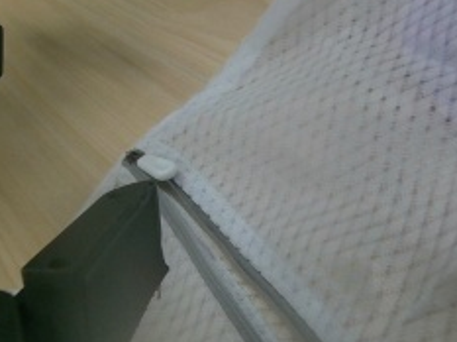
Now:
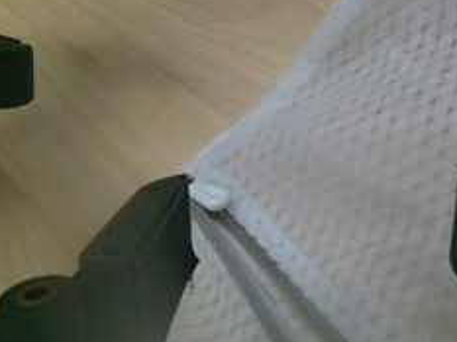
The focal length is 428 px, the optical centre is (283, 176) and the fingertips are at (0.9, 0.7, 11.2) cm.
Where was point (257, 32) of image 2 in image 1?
[208, 21]
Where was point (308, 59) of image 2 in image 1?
[252, 47]
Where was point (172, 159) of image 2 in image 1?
[125, 137]
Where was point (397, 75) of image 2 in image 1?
[329, 61]
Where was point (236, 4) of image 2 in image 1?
out of view
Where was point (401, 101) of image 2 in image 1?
[332, 85]
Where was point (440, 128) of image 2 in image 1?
[374, 115]
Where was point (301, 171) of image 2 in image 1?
[244, 147]
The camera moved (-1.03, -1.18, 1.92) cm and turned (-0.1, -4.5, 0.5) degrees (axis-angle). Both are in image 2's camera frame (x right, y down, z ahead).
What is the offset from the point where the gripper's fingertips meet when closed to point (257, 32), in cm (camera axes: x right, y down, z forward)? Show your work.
Same point in image 1: (208, 21)
Lens distortion: small
Corrected for the turn = (208, 21) rotated by (0.1, 4.5, -0.5) degrees = (241, 22)
Shift in x = 241 − 257 = -16 px
Pixels from centre = 241 − 283 = -42 px
Depth = (focal length × move right − pixels from centre × move ahead) / shift = (428 × (-1.03) − (-42) × 1.92) / (-16) = (-440.84 − (-80.64)) / (-16) = -360.2 / (-16) = 22.5 cm
Right of the camera = (x − centre x) × depth / focal length = (257 − 283) × 22.5 / 428 = -1.4 cm
Down from the camera = (y − centre y) × depth / focal length = (32 − 176) × 22.5 / 428 = -7.6 cm
Offset = (right, down, depth) − fingertips = (-1.4, -7.6, 22.5) − (0.9, 0.7, 11.2) = (-2.3, -8.3, 11.3) cm
Between the fingers? no
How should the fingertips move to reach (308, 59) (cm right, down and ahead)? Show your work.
Same point in image 1: (252, 47)
Lens distortion: small
Corrected for the turn = (252, 47) rotated by (0.1, 4.5, -0.5) degrees = (285, 47)
Shift in x = 285 − 308 = -23 px
Pixels from centre = 285 − 283 = 2 px
Depth = (focal length × move right − pixels from centre × move ahead) / shift = (428 × (-1.03) − 2 × 1.92) / (-23) = (-440.84 − 3.84) / (-23) = -444.68 / (-23) = 19.3 cm
Right of the camera = (x − centre x) × depth / focal length = (308 − 283) × 19.3 / 428 = 1.1 cm
Down from the camera = (y − centre y) × depth / focal length = (59 − 176) × 19.3 / 428 = -5.3 cm
Offset = (right, down, depth) − fingertips = (1.1, -5.3, 19.3) − (0.9, 0.7, 11.2) = (0.2, -6.0, 8.1) cm
Between the fingers? no
